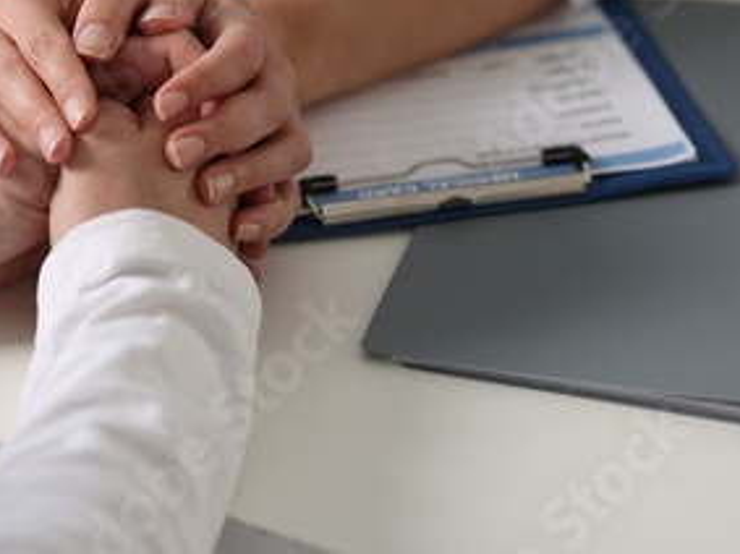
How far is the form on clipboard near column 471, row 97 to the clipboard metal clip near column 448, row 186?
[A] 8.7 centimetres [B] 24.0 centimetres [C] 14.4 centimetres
A
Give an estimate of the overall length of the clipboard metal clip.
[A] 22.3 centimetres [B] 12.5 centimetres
B
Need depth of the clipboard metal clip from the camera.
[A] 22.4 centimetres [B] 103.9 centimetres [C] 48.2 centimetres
B
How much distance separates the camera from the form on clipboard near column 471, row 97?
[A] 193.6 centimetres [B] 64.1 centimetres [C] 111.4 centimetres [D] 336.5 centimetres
C
